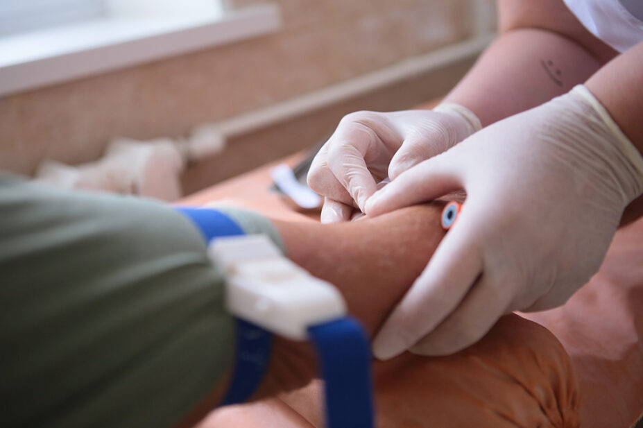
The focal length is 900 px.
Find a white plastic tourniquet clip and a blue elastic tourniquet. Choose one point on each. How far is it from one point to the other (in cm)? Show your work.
White plastic tourniquet clip: pixel (273, 287), depth: about 37.7 cm
Blue elastic tourniquet: pixel (324, 336), depth: about 36.0 cm
Gap across the image: about 2.8 cm
Depth gap = 37.7 - 36.0 = 1.7 cm
Distance = sqrt(gap across the image^2 + depth gap^2) = sqrt(2.8^2 + 1.7^2) = 3.3 cm
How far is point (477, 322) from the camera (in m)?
0.47
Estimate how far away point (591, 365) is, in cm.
52.4
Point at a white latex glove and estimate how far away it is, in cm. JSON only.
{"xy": [381, 152], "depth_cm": 57.8}
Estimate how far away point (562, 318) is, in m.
0.56
